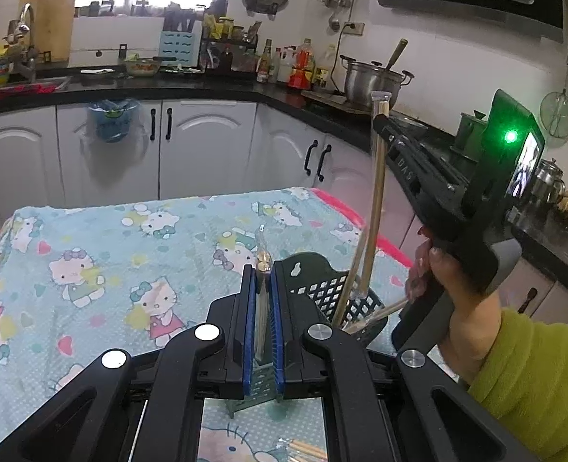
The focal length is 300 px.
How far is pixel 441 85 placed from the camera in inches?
40.89

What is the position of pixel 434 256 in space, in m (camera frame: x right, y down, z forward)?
(0.113, 0.021, 0.204)

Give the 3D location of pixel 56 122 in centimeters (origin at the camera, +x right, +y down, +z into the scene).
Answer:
(-79.9, -36.7, 77.4)

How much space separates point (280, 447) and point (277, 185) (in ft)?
3.37

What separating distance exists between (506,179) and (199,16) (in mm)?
1717

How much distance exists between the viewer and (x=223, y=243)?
1.759 feet

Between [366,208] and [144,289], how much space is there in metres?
0.64

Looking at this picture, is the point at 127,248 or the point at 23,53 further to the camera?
the point at 23,53

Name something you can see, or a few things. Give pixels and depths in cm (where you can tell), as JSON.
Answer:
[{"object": "slim wrapped utensil", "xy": [261, 254]}, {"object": "cartoon-cat tablecloth", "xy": [104, 264], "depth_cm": 41.8}, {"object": "dark green perforated utensil basket", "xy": [335, 290]}]

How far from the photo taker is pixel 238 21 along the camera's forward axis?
1.39 m

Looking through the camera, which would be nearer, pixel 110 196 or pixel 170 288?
pixel 170 288

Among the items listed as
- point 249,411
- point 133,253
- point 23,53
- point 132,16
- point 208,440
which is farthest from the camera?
point 132,16

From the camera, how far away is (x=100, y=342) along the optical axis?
306mm

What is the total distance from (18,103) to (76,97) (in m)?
0.23

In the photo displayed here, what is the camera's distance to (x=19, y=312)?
0.929ft

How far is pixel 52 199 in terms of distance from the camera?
0.92 m

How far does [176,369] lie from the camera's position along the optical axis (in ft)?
0.21

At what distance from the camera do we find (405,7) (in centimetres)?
103.9
